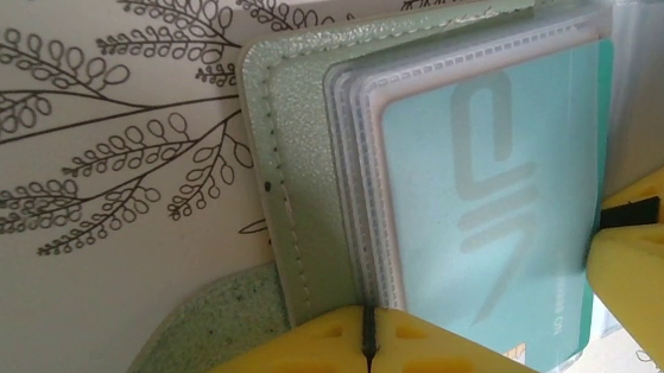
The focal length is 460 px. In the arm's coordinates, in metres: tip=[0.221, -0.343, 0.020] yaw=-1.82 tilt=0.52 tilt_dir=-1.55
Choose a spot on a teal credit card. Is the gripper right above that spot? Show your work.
Teal credit card: pixel (487, 221)
Going straight down, the gripper lands at: (355, 316)
Offset right in the image ≈ 0.026 m
Offset up in the image ≈ 0.021 m
Image right, in the arm's axes = (cos(yaw), sin(yaw)) = (cos(-1.82), sin(-1.82)) = (-0.247, -0.969)
Image up, in the arm's axes = (-sin(yaw), cos(yaw)) = (0.969, -0.247)
Move = offset right × image right + offset up × image up = 0.026 × (-0.247, -0.969) + 0.021 × (0.969, -0.247) = (0.014, -0.030) m
Goal = tip + move = (0.221, -0.343) + (0.014, -0.030) = (0.235, -0.373) m
Distance to move = √(0.014² + (-0.030)²) = 0.033 m
Lined up (within 0.02 m)? 0.033 ≥ 0.02, so no
